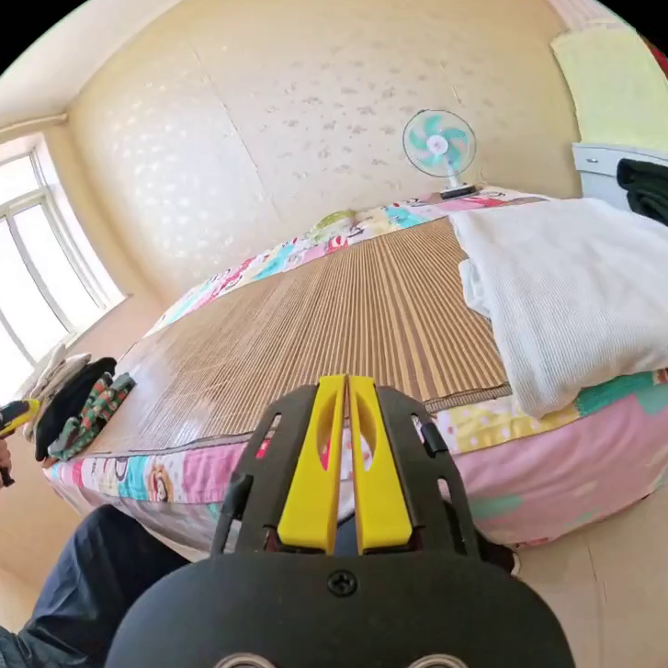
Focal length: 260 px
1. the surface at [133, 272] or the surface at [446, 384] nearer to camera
The surface at [446, 384].
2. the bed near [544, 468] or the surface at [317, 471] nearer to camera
The surface at [317, 471].
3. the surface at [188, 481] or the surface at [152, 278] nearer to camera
The surface at [188, 481].
